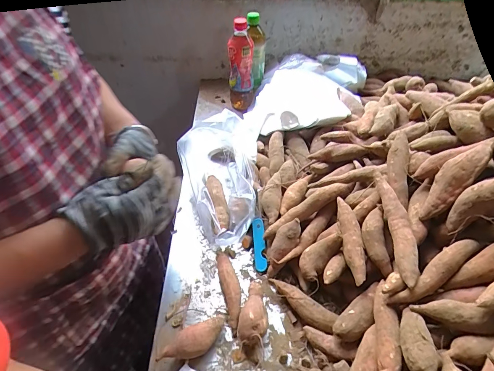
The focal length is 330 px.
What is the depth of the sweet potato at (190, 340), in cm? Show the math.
Edges: (155, 359), (224, 316)
Real span ≈ 11.3 cm
Span in the image = √((224 - 155)² + (359 - 316)²) = 81 px
Depth = focal length × real span / span in the image = 330 × 11.3 / 81 = 46.0 cm
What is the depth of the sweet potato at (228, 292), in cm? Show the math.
Edges: (217, 251), (236, 335)
Real span ≈ 13.6 cm
Span in the image = √((236 - 217)² + (335 - 251)²) = 86 px
Depth = focal length × real span / span in the image = 330 × 13.6 / 86 = 52.2 cm
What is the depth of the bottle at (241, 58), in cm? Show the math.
Edges: (240, 16), (240, 111)
Real span ≈ 23.8 cm
Span in the image = 111 - 16 = 95 px
Depth = focal length × real span / span in the image = 330 × 23.8 / 95 = 82.7 cm
